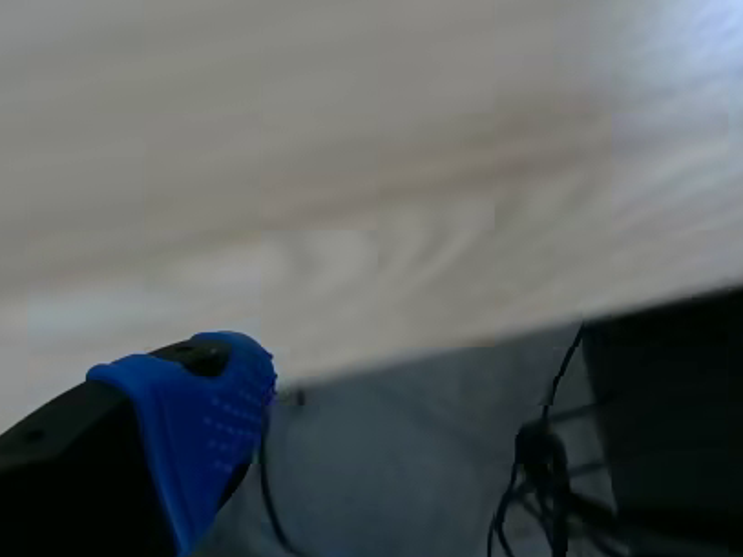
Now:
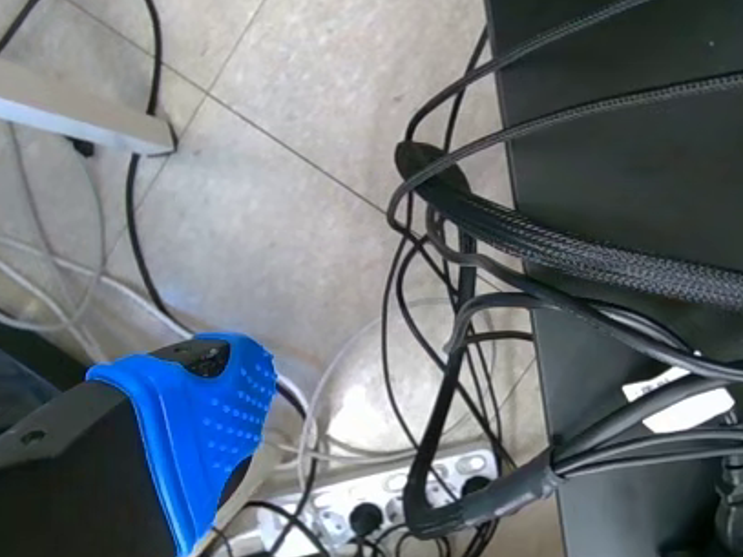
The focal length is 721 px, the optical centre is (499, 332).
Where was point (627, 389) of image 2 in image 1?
out of view
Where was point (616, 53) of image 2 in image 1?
[685, 391]
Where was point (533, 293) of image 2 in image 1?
out of view
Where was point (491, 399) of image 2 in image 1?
out of view
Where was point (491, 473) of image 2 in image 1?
out of view
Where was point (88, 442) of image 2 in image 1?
on the gripper
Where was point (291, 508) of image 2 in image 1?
out of view
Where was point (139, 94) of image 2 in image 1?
hidden
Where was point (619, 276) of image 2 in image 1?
out of view
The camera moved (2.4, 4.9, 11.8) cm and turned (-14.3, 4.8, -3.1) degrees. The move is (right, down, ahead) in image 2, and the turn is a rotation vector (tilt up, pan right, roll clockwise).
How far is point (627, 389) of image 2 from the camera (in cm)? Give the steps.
In image 1: out of view, so can't triangulate
Depth by eye ≈ 30.3 cm
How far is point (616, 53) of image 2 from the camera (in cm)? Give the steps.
In image 1: (685, 391)
Lens distortion: small
With the camera's turn undone = (685, 391) rotated by (14.3, -4.8, 3.1) degrees = (624, 219)
Disparity in y = 219 - 53 = 166 px
Pixels from centre = 219 - 332 = -113 px
Depth = (focal length × move down - pixels from centre × move ahead) / disparity = (721 × 4.9 - (-113) × 11.8) / 166 = (3532.9 - (-1333.4)) / 166 = 4866.3 / 166 = 29.3 cm
